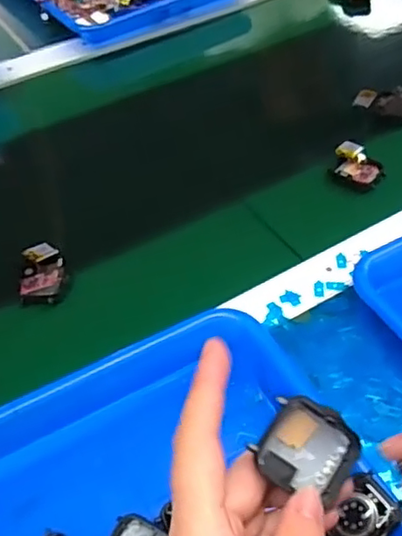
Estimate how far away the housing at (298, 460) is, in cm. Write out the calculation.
Endpoints: (249, 447), (339, 497)
Real size ≈ 4.4 cm
Size in pixels = √((339 - 249)² + (497 - 447)²) = 103 px
Focal length ≈ 580 px
Distance from the camera = focal length × real size / size in pixels = 580 × 4.4 / 103 = 24.8 cm
